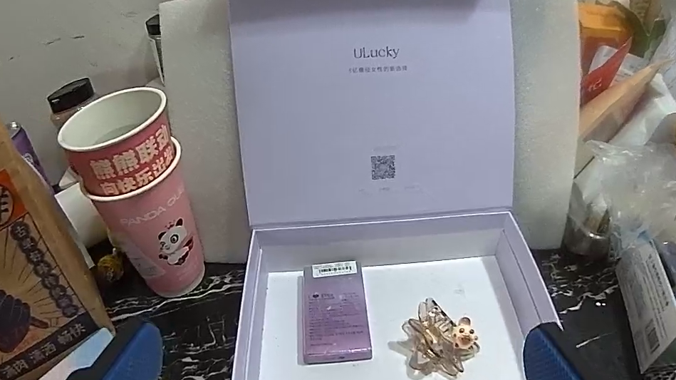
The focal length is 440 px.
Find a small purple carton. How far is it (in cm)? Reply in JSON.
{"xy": [335, 316], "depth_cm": 34.0}
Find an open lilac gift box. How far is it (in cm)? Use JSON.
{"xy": [526, 270], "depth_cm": 32.7}
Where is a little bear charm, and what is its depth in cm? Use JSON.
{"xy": [436, 339], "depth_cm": 30.6}
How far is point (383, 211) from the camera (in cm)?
36.2
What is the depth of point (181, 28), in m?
0.322
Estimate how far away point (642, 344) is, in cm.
28.9
